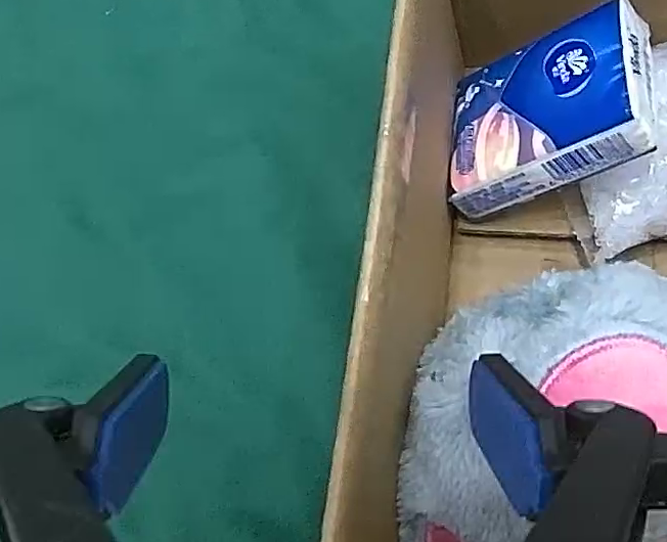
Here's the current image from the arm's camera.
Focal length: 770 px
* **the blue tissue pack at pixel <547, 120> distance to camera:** 217 millimetres
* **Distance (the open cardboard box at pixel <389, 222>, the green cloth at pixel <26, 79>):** 266 millimetres
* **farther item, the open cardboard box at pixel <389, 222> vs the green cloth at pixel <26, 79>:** The green cloth
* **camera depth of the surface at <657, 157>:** 224 millimetres
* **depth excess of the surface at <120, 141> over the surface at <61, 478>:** 250 millimetres
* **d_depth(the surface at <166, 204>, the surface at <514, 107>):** 85 millimetres
